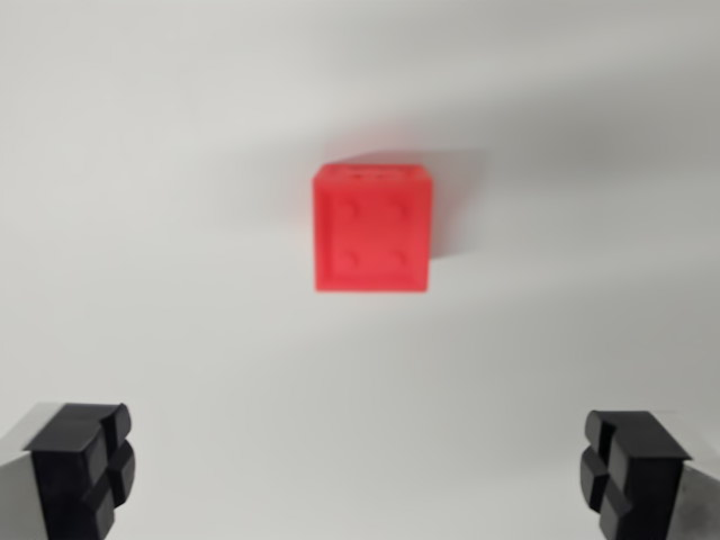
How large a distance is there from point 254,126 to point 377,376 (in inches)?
6.20

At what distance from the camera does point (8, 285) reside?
1.065ft

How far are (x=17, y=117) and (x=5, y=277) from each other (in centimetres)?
9.0

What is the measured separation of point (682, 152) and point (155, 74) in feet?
0.895

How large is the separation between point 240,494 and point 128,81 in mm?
252

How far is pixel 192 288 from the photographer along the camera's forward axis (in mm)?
323

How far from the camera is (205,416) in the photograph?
0.348 meters

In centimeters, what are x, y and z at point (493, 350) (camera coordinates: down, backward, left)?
(4.6, -33.2, -7.2)

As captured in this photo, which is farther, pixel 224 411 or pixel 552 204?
pixel 224 411

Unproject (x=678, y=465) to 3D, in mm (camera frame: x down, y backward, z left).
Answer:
(32, -94, -51)

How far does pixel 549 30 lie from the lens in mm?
281

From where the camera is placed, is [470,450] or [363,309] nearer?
[363,309]

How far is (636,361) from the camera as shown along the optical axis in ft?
1.091

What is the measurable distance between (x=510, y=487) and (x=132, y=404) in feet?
0.782

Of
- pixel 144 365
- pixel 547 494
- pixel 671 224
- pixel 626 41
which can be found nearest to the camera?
pixel 626 41

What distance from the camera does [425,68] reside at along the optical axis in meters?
0.287

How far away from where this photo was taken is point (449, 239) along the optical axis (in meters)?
0.313

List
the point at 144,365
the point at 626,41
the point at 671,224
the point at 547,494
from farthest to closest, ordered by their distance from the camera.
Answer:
the point at 547,494
the point at 144,365
the point at 671,224
the point at 626,41

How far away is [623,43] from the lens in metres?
0.282

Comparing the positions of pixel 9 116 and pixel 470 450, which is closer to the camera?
pixel 9 116

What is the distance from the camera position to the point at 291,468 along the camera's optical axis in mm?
358

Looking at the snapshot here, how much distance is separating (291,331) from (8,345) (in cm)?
16.6

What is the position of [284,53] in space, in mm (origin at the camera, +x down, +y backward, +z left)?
(-109, -286, 42)
